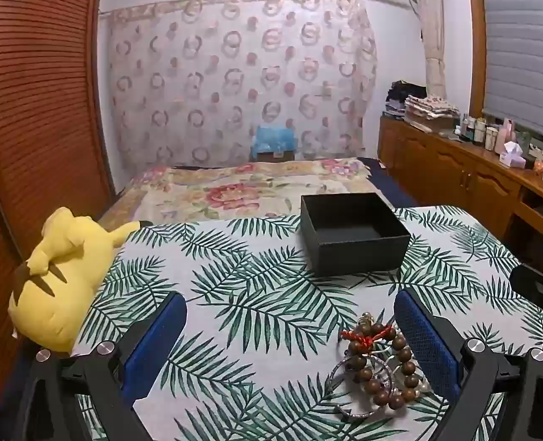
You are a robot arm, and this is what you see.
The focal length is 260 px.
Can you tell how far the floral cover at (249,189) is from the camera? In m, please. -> 1.260 meters
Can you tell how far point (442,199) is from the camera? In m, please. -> 1.430 meters
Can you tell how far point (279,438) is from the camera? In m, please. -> 0.159 meters
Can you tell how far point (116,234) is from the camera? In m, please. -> 0.670 meters
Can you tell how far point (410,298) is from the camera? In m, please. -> 0.093 meters
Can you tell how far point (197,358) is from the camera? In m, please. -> 0.229 meters
